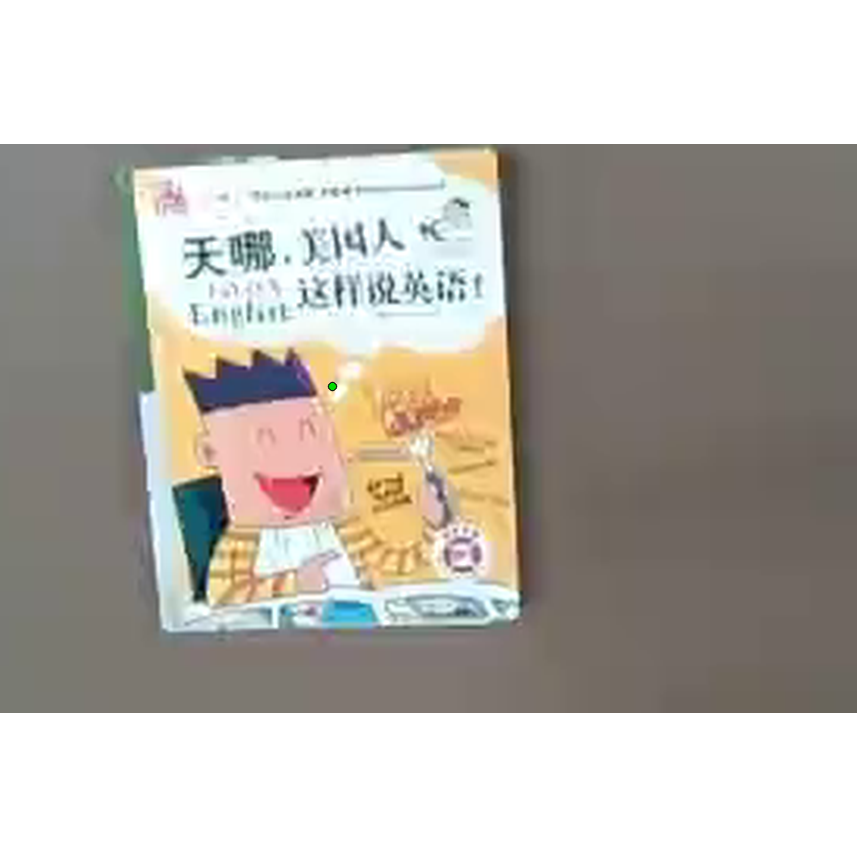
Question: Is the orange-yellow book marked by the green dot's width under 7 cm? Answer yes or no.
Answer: no

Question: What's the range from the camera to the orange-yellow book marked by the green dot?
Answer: 59.9 cm

